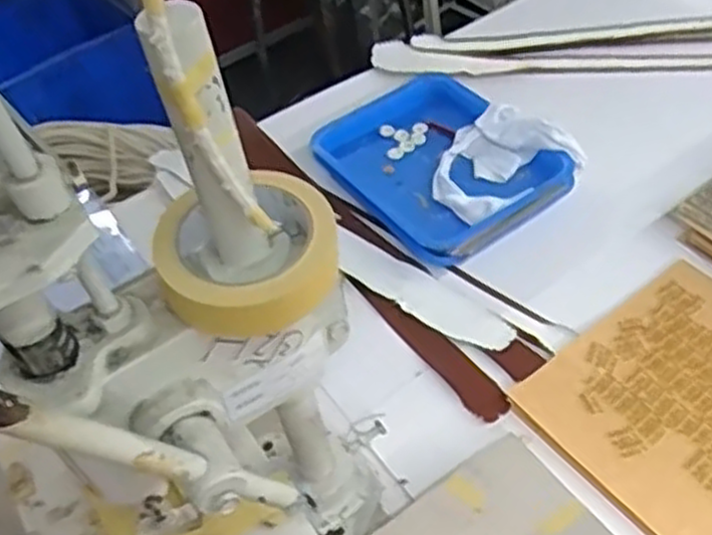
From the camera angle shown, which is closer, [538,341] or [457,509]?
[457,509]

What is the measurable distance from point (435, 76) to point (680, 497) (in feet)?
2.035

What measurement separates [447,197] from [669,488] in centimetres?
38.9

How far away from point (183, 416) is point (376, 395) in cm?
33.5

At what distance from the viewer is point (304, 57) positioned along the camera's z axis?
6.667 feet

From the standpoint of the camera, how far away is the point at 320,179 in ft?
3.216

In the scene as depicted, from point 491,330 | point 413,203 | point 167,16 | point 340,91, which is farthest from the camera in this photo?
point 340,91

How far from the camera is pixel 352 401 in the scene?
787 millimetres

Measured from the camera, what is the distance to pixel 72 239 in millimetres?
381

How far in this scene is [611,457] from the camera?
701mm

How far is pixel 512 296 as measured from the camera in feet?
2.776

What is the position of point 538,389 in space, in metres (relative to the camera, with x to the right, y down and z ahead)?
(0.176, 0.117, 0.754)

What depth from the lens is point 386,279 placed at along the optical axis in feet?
2.815

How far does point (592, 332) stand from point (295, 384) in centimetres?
37.0

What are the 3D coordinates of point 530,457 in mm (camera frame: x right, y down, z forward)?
(148, 160, 661)

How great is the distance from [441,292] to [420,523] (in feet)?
0.922

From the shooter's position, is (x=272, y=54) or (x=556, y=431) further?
(x=272, y=54)

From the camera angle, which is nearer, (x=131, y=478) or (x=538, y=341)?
(x=131, y=478)

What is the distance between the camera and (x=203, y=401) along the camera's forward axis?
480 mm

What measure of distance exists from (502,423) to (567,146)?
1.157 ft

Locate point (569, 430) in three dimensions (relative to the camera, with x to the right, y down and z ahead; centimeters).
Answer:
(19.7, 15.1, 72.1)

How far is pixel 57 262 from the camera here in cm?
37.7

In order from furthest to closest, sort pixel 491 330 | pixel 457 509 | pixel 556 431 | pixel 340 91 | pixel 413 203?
pixel 340 91, pixel 413 203, pixel 491 330, pixel 556 431, pixel 457 509
